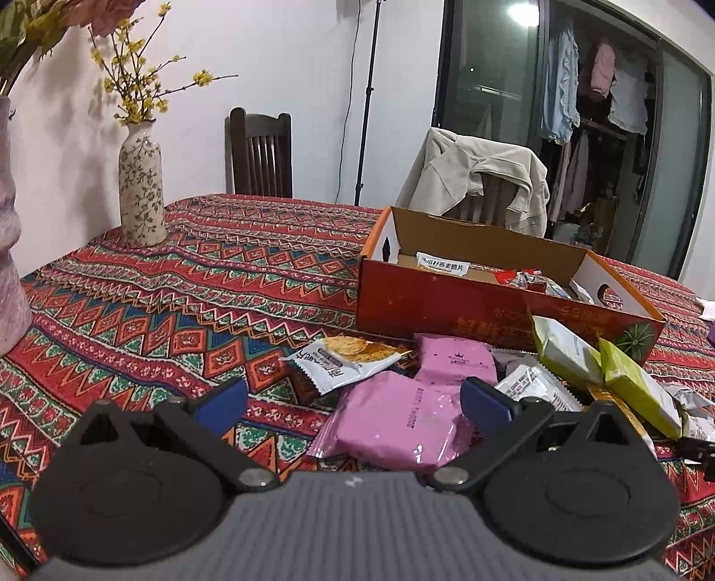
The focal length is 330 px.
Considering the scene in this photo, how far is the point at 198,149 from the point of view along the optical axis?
692 millimetres

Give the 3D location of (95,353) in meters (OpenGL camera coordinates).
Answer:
(-0.224, -0.048, -0.222)

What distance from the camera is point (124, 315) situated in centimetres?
27.0

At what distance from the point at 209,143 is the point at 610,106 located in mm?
3222

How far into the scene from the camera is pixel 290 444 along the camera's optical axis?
0.186 metres

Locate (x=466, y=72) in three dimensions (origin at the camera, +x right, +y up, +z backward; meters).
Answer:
(0.689, 1.392, -1.642)

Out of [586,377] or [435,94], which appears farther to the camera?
[435,94]

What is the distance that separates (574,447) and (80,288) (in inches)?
18.27

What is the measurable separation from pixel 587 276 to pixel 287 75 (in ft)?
3.813

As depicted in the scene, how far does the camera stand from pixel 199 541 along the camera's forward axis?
38 mm

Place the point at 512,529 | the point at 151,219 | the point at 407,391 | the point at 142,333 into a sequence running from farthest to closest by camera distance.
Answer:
the point at 151,219 > the point at 142,333 > the point at 407,391 > the point at 512,529

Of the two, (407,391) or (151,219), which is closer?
(407,391)

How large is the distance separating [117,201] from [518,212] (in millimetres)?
1247

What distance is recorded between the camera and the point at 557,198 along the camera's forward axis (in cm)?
270.6

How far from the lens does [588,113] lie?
2188mm

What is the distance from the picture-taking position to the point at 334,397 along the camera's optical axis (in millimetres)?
225

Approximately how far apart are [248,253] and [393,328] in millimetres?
245

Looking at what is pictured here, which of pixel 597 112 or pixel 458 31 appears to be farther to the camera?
pixel 597 112

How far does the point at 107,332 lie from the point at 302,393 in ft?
0.653

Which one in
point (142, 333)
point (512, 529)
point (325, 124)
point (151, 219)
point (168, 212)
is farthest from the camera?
point (325, 124)

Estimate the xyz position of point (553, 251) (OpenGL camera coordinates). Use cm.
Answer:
(29.9, 6.9, -43.9)

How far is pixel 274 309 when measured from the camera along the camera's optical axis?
320 mm

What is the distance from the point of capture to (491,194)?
1.165 meters
